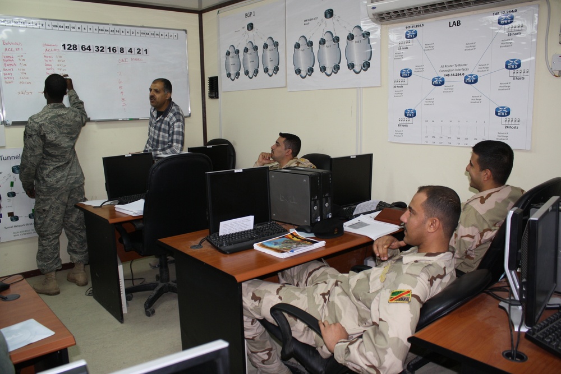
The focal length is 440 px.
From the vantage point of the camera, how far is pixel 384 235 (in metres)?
2.41

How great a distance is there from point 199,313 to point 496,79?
2.24 metres

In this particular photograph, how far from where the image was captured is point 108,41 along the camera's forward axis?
171 inches

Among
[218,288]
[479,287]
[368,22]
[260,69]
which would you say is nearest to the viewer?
[479,287]

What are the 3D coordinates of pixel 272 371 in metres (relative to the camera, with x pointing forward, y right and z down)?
(2.30, -0.04, 0.97)

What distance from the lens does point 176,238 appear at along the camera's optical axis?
2.48 m

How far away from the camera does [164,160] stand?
2891mm

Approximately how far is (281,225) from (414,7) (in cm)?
163

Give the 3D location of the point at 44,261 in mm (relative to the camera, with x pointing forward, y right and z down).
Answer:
(3697, -1998, 632)

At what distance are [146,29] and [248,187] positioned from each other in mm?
2931

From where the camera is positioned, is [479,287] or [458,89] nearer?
[479,287]

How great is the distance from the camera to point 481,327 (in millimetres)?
1469

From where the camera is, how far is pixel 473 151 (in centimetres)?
250

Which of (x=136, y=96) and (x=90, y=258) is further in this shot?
(x=136, y=96)

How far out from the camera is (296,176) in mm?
2592

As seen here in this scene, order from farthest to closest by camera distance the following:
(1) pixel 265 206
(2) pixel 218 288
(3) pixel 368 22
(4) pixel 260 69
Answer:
(4) pixel 260 69, (3) pixel 368 22, (1) pixel 265 206, (2) pixel 218 288

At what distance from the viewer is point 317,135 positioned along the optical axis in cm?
385

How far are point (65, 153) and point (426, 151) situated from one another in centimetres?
287

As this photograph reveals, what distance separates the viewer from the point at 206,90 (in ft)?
16.6

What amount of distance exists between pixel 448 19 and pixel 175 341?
2.77 meters

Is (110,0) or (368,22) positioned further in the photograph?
(110,0)

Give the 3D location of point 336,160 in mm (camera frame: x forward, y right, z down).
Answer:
(2971, 380, -179)

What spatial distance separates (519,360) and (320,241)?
116 cm
